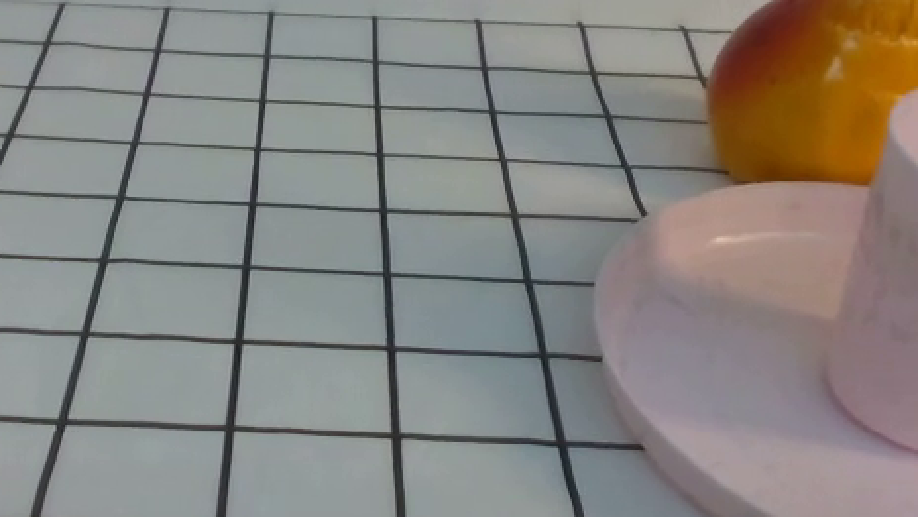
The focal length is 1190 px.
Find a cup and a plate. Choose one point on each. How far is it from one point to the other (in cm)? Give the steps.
Cup: pixel (887, 343), depth ≈ 33.8 cm
Plate: pixel (720, 289), depth ≈ 40.4 cm
Difference across the image ≈ 3.0 cm
Depth difference = 40.4 − 33.8 = 6.6 cm
Total distance = √(difference across the image² + depth difference²) = √(3.0² + 6.6²) = 7.2 cm
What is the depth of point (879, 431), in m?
0.35
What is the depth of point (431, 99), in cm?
50.3
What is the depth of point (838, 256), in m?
0.42
